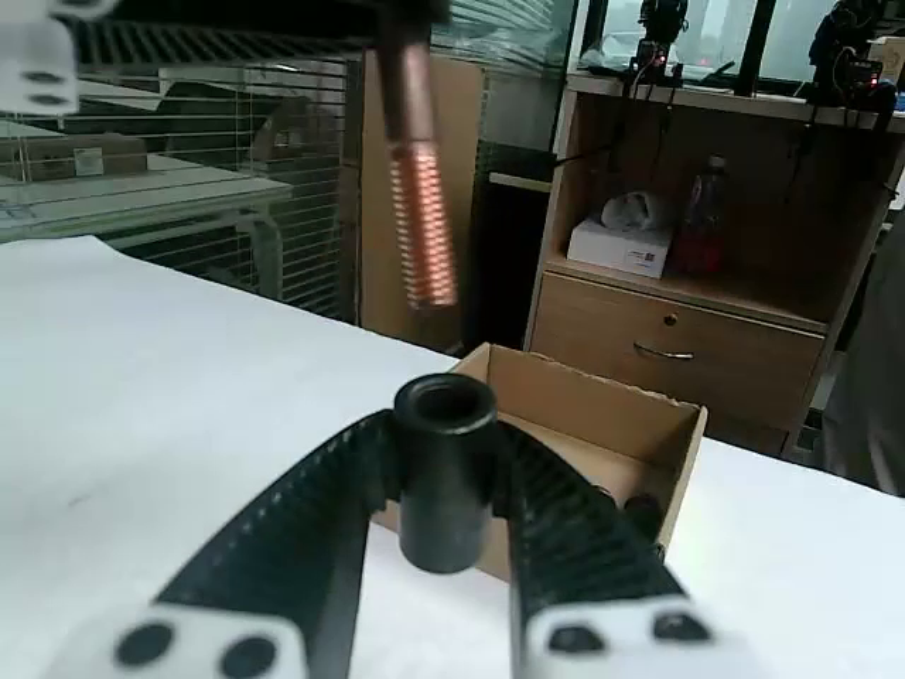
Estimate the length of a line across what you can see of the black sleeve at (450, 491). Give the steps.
True size ≈ 4.4 cm
Endpoints: (446, 373), (453, 573)
Apparent size = √((453 − 446)² + (573 − 373)²) = 200 px
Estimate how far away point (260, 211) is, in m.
1.165
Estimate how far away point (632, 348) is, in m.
1.221
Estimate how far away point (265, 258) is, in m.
1.227
